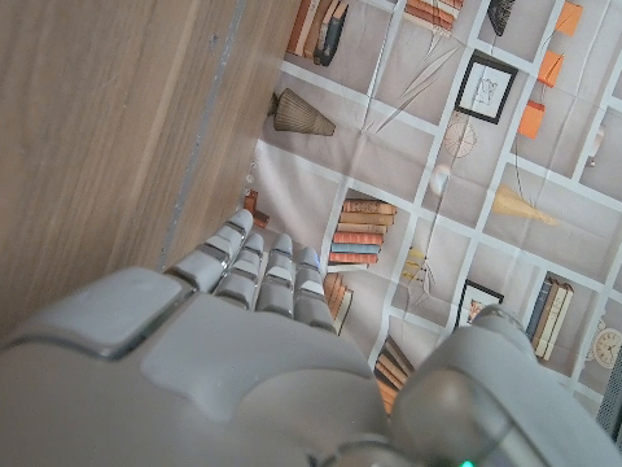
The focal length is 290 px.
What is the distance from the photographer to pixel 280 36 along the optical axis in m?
0.49

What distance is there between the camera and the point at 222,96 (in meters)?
0.32

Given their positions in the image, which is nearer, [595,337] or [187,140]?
[187,140]

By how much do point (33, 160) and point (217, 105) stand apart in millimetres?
212

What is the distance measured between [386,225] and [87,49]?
1.719 feet

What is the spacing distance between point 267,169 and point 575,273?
0.68 metres

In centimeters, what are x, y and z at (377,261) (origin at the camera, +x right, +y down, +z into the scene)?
(13.5, 5.3, 59.0)

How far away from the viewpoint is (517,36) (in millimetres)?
597

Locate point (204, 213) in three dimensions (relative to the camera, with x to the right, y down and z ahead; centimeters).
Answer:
(-13.8, -2.4, 36.9)

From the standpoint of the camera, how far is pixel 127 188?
7.75 inches

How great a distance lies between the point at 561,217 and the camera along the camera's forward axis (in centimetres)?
61.7

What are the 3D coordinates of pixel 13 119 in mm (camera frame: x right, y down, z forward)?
(-117, -41, 112)

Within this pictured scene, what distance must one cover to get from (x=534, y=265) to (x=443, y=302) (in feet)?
0.67

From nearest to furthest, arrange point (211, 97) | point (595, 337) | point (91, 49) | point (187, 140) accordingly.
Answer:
1. point (91, 49)
2. point (187, 140)
3. point (211, 97)
4. point (595, 337)

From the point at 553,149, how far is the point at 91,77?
2.517ft

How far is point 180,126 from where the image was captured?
24.5 centimetres

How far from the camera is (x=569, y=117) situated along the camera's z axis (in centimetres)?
60.9

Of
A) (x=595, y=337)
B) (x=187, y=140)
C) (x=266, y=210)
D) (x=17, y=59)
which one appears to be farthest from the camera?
(x=595, y=337)

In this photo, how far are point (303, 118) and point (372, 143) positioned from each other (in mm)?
142

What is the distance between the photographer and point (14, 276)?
0.427 ft

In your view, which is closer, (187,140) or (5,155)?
(5,155)

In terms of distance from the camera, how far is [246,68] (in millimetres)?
370

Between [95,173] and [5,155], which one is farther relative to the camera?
[95,173]
